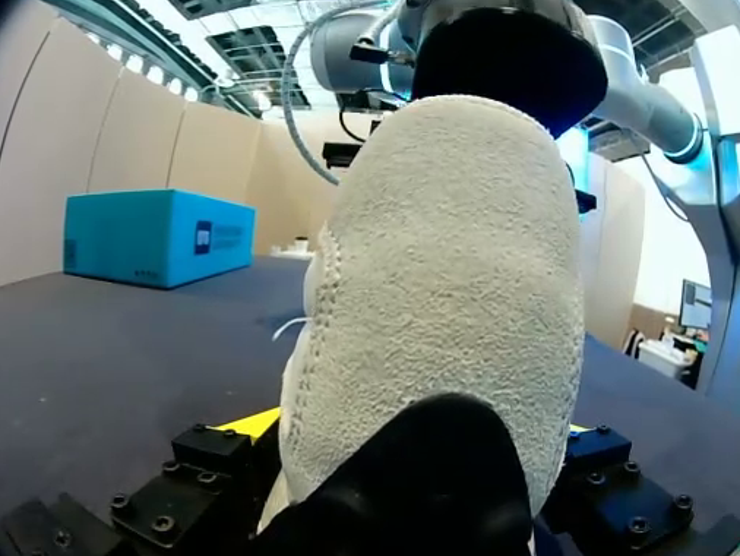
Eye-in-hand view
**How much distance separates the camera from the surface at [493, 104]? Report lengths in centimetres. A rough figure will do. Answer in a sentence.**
From the lens, the surface at [493, 104] is about 6 centimetres away.

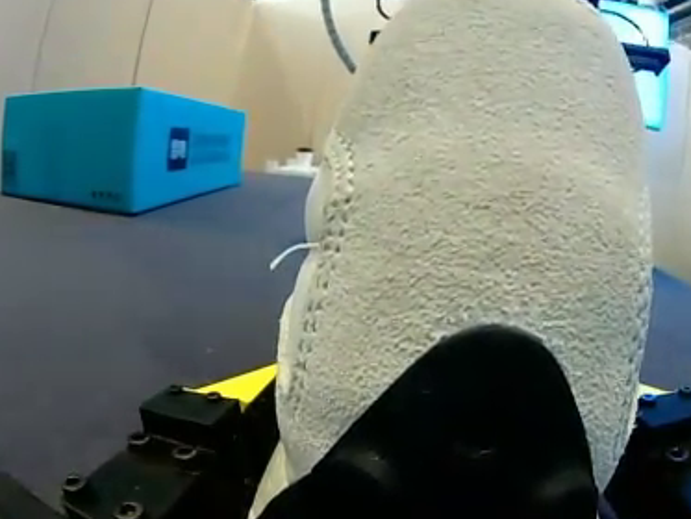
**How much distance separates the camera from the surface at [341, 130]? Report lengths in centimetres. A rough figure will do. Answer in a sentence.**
From the lens, the surface at [341, 130] is about 7 centimetres away.

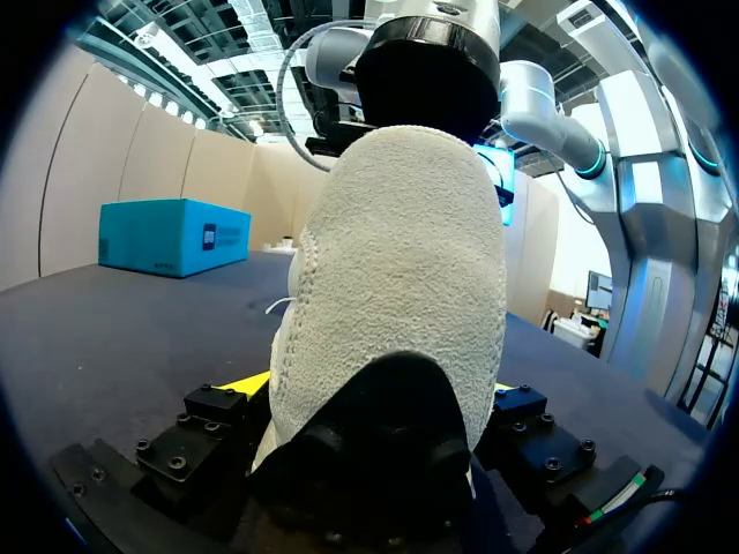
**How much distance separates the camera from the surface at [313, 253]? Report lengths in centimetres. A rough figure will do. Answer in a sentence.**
From the lens, the surface at [313, 253] is about 6 centimetres away.

